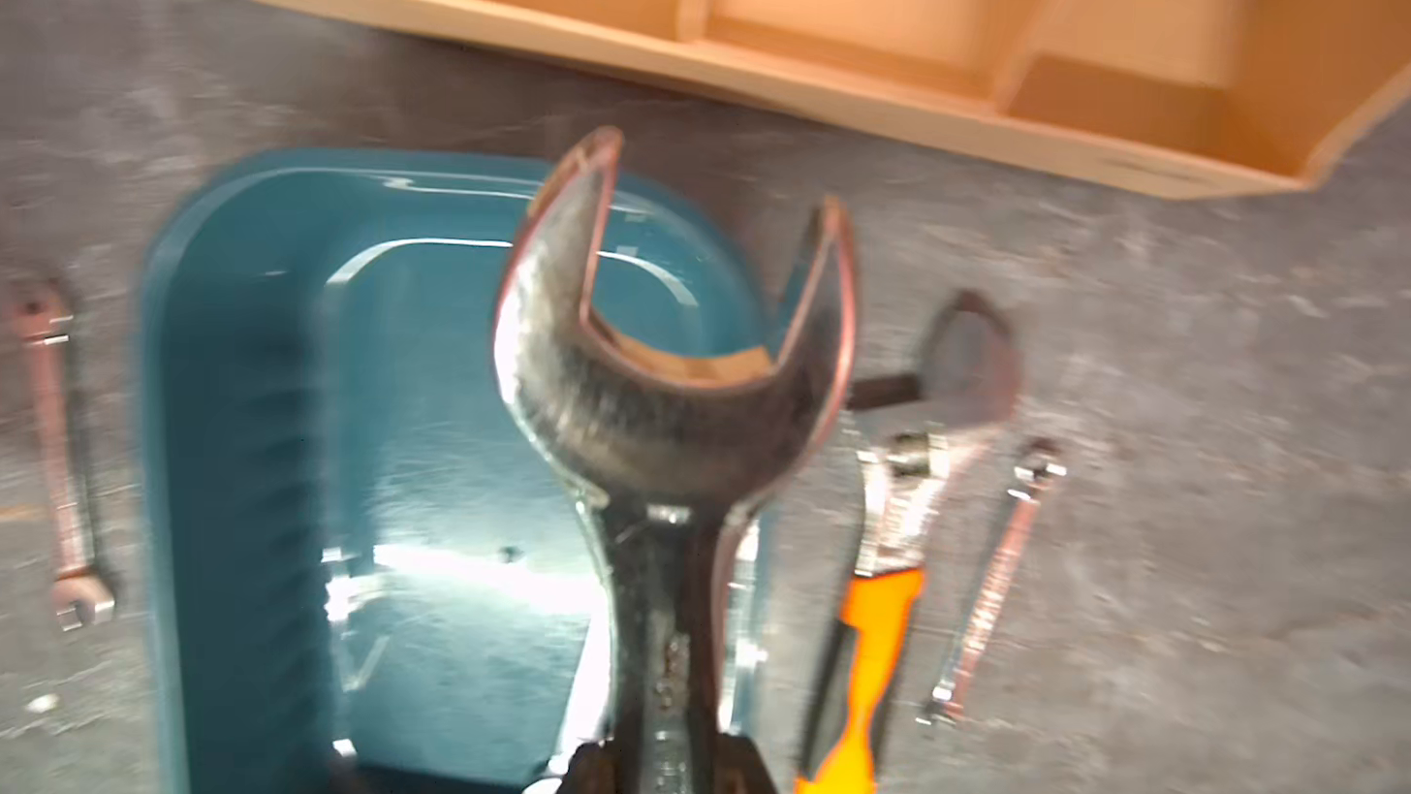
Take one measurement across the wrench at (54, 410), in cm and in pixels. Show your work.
Physical span ≈ 12.3 cm
Endpoints: (36, 283), (86, 624)
Span in pixels = √((86 − 36)² + (624 − 283)²) = 345 px
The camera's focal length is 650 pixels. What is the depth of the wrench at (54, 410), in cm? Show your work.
Distance from the camera = focal length × physical span ÷ span in pixels = 650 × 12.3 ÷ 345 = 23.2 cm
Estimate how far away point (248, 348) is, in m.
0.195
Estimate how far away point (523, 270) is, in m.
0.072
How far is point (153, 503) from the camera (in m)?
0.175
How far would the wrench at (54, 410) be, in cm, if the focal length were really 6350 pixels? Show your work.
Distance from the camera = focal length × physical span ÷ span in pixels = 6350 × 12.3 ÷ 345 = 226.4 cm
